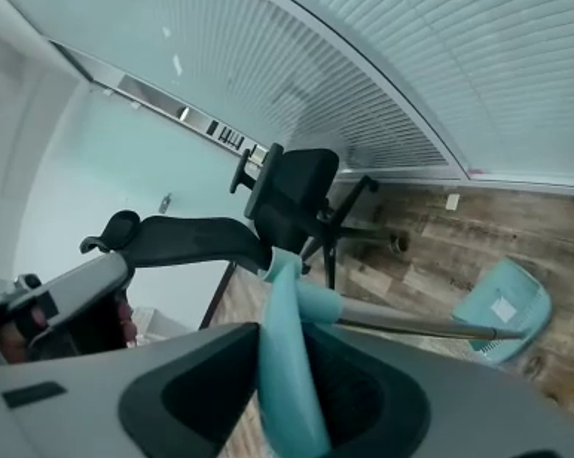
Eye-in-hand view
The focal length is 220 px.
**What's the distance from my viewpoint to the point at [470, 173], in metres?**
0.641 metres

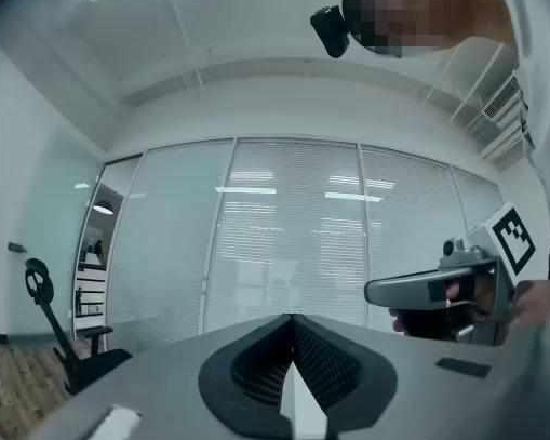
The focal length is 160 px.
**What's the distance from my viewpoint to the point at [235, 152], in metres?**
1.417 metres

